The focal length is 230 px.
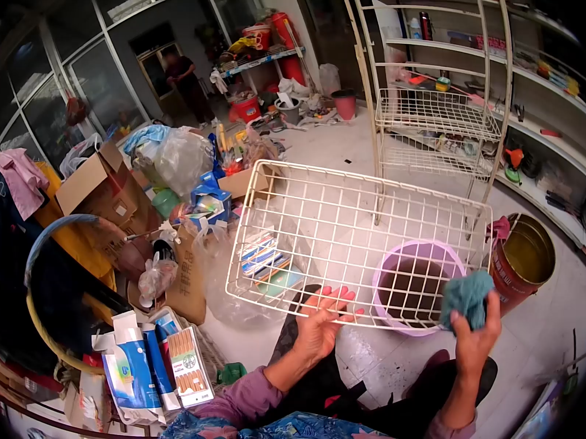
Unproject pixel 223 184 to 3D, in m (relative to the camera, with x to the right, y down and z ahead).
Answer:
(-0.417, -0.214, 1.307)

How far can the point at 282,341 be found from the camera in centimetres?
42.8

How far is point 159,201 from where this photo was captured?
4.985 feet

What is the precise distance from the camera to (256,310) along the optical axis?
2.685 feet

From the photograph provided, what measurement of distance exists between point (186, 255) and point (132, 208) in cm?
44.0

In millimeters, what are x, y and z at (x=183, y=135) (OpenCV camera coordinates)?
(-664, -515, 1195)

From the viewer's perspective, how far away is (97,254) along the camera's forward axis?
3.542 ft

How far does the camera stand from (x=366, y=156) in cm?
150.8

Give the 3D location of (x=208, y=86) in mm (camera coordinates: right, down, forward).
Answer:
(-2011, -3235, 4498)

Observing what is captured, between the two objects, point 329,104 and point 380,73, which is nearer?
point 380,73

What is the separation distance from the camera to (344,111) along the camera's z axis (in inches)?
76.95

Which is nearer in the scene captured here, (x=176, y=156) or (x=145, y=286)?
(x=145, y=286)

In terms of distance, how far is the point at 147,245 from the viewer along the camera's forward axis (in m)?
0.96

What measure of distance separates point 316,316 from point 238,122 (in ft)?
9.21

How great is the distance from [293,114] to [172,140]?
1.29 meters

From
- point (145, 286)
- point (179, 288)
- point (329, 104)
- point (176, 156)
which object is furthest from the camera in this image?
point (329, 104)

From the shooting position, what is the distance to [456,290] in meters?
0.25

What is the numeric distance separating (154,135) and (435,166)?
1.77 m

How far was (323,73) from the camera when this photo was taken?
202.6 cm

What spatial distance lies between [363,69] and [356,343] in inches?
38.18

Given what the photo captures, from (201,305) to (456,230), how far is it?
106.3cm

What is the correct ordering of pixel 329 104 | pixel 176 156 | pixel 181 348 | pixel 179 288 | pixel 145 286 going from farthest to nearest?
pixel 329 104, pixel 176 156, pixel 179 288, pixel 145 286, pixel 181 348
